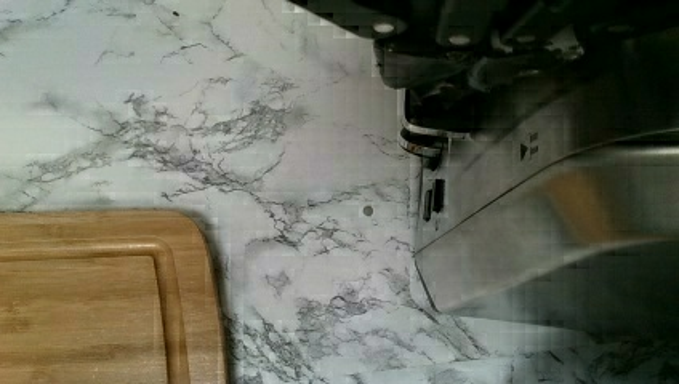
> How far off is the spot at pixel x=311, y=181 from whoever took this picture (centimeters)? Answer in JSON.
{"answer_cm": 29}
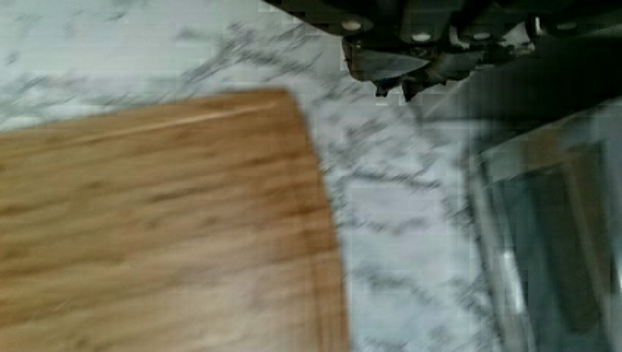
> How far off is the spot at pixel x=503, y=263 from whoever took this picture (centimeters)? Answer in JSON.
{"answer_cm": 39}
